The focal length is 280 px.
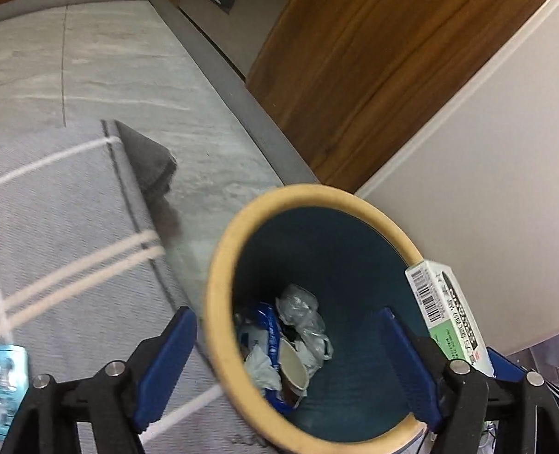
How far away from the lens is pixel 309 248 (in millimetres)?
335

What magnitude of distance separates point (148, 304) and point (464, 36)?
0.496 m

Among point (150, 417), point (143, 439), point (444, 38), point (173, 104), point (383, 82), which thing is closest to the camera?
point (150, 417)

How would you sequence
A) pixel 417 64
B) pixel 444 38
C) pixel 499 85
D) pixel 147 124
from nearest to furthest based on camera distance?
pixel 499 85
pixel 444 38
pixel 417 64
pixel 147 124

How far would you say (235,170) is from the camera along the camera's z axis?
62.2 cm

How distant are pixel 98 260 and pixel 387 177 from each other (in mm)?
326

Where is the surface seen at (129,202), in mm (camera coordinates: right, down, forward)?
(-126, -21, 215)

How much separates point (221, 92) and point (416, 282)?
2.468 feet

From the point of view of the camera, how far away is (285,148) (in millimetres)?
616

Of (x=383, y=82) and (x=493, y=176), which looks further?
(x=383, y=82)

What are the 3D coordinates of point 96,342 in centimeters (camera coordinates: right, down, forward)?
(-12.5, 7.6, 15.1)

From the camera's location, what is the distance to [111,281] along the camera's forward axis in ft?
0.585

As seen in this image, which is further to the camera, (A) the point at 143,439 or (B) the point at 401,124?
(B) the point at 401,124

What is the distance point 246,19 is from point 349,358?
767mm

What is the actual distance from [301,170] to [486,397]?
1.876 feet

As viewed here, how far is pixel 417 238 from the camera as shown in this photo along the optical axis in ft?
1.072

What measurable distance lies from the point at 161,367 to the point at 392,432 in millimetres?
206

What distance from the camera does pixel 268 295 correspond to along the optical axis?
1.287 ft

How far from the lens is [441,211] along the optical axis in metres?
0.296

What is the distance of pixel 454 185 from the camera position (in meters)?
0.275

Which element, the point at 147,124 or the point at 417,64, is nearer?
the point at 417,64

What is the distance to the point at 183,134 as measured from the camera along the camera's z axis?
0.610m

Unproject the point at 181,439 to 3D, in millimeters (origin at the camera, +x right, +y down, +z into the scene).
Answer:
(-66, 138, 140)
